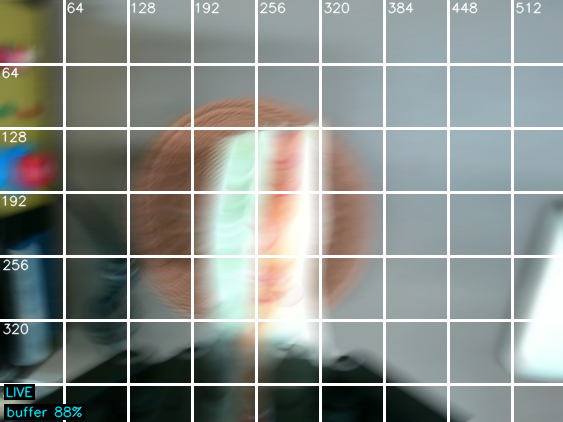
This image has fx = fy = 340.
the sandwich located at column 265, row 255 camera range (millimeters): 130
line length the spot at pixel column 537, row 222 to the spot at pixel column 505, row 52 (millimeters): 219
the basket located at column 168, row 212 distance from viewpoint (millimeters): 456
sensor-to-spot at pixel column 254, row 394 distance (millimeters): 112
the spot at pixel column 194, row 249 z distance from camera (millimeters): 466
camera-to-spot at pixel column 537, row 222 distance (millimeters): 445
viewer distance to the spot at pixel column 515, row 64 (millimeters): 399
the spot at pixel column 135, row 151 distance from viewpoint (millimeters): 449
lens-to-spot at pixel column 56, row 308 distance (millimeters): 490
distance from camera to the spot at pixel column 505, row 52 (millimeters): 397
